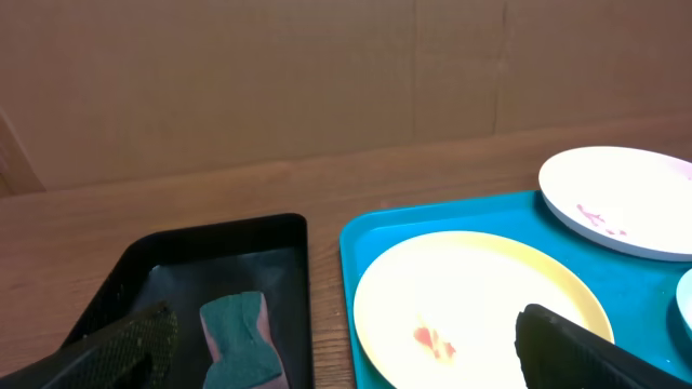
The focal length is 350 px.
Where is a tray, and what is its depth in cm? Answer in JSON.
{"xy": [630, 281], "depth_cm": 30.2}
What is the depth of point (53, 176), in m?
0.605
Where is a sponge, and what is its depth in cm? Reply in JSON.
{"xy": [245, 367], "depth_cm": 24.0}
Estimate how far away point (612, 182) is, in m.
0.418
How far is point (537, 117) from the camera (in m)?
0.628
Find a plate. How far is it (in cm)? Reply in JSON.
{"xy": [448, 286], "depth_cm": 31.7}
